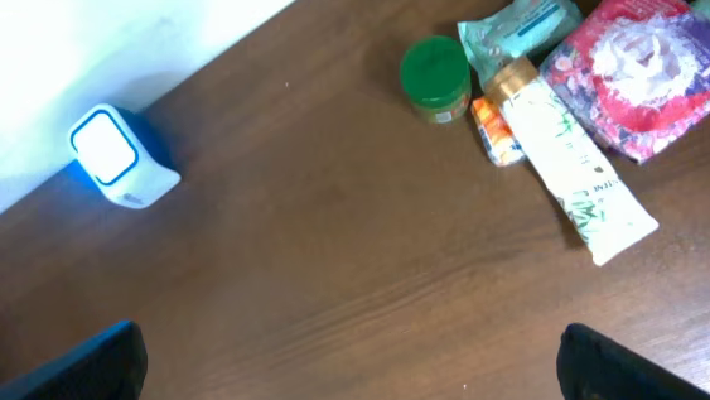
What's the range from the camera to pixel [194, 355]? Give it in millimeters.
545 mm.
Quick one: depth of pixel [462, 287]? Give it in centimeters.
45.2 cm.
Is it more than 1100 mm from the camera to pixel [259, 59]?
No.
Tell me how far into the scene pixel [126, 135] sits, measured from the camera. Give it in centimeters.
52.0 cm.
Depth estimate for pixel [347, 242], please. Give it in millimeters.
496 mm.
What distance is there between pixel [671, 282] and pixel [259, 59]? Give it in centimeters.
54.0 cm.
